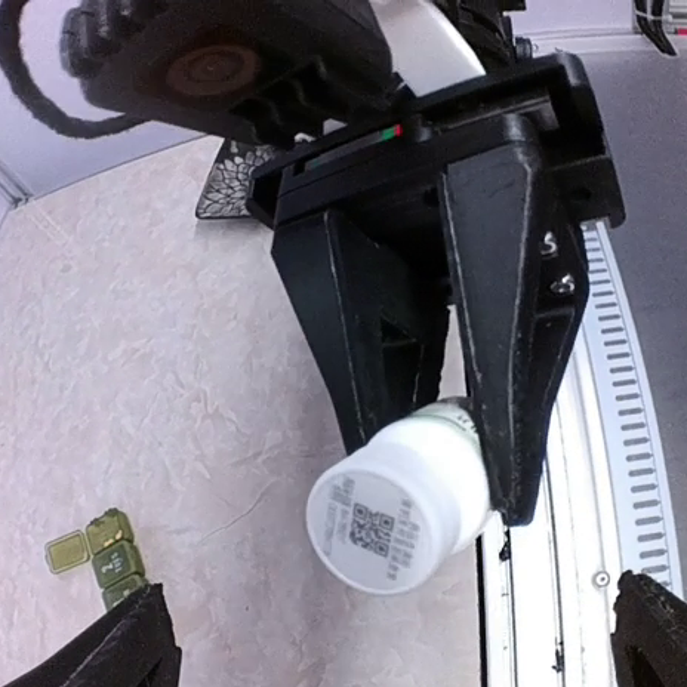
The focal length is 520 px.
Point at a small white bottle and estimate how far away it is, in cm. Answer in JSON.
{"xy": [403, 504], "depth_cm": 8.2}
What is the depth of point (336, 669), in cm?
30.1
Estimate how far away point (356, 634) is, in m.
0.31
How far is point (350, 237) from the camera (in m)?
0.13
